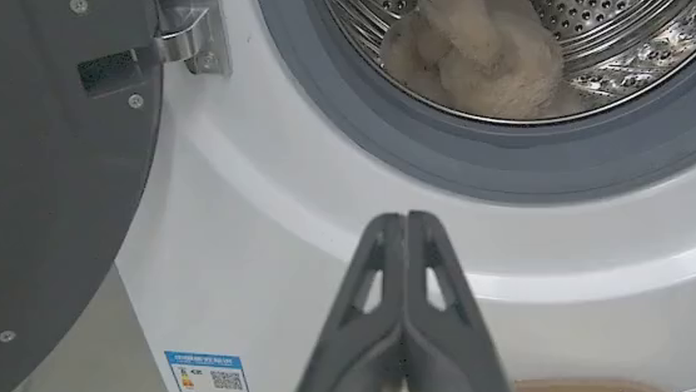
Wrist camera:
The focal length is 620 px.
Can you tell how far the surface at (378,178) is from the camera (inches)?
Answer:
About 16.8 in.
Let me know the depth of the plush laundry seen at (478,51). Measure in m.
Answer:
About 0.502 m.
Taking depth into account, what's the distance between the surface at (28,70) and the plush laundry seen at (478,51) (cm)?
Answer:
About 33.3 cm.
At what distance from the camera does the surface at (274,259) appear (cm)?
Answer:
About 46.2 cm.
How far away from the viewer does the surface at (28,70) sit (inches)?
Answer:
About 11.8 in.
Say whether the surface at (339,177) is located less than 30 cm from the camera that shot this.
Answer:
No.
